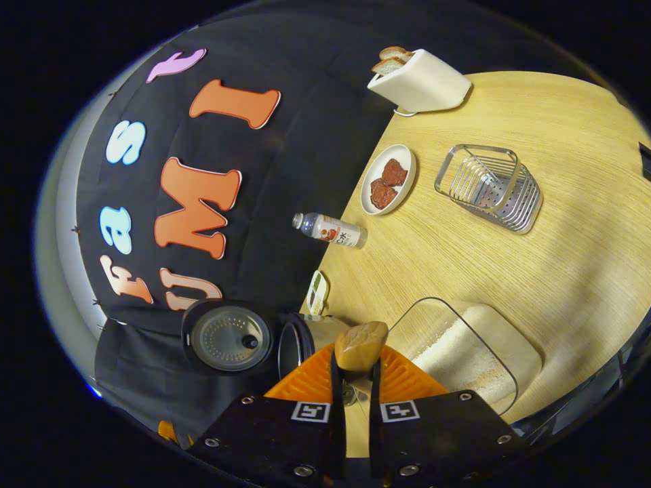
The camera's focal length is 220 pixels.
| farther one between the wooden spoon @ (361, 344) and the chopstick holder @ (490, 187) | The chopstick holder |
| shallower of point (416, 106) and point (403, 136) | Point (416, 106) |
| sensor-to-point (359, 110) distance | 593 mm |
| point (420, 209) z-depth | 381 mm |
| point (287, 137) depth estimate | 611 mm |
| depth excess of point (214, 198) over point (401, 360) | 557 mm |
